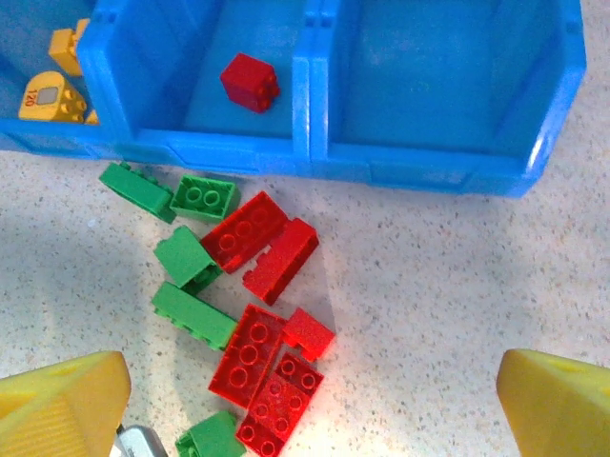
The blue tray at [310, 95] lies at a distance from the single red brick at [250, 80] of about eleven centimetres.
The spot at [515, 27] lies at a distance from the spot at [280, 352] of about thirty centimetres.
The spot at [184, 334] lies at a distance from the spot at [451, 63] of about thirty-three centimetres.
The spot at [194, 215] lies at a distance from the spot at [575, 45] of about twenty-seven centimetres.
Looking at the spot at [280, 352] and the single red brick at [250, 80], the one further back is the single red brick at [250, 80].
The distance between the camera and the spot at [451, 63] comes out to thirty-four centimetres.
